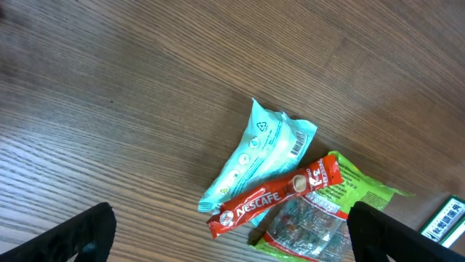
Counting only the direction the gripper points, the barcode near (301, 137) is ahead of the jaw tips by 14 centimetres.
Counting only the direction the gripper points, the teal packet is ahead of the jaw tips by 13 centimetres.
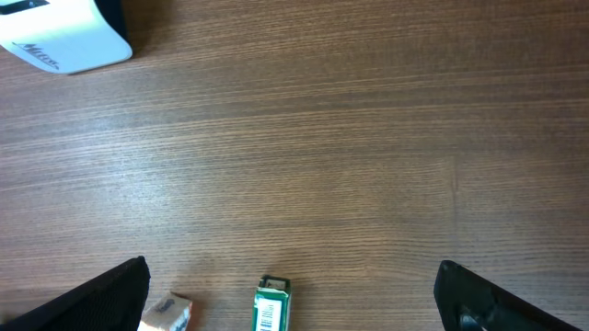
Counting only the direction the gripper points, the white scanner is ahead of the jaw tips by 18 centimetres.
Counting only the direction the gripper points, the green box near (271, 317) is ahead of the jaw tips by 9 centimetres.
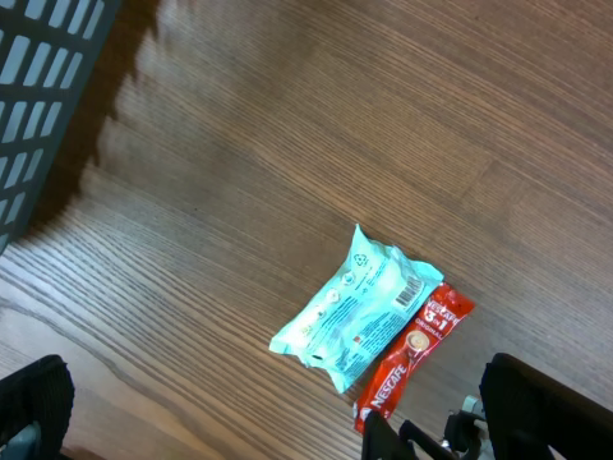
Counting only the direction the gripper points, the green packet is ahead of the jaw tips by 19 centimetres.
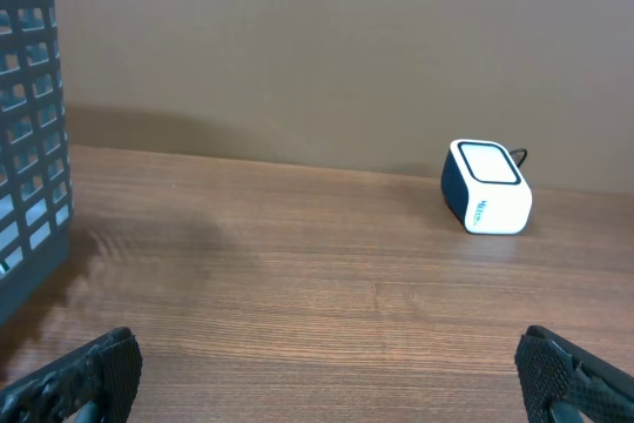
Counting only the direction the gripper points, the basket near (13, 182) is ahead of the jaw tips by 19 centimetres.
